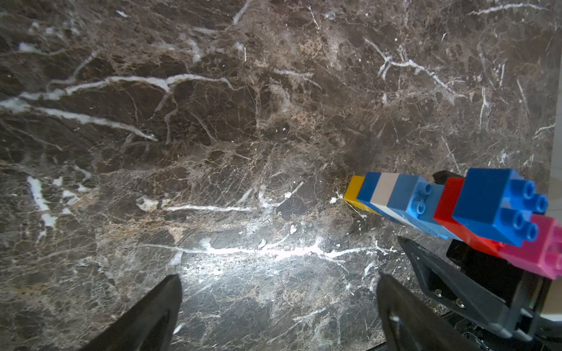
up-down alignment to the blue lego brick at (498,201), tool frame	29 mm up
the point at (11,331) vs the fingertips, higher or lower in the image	lower
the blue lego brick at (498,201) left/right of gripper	right
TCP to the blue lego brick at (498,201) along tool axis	26 mm
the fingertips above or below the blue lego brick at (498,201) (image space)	below
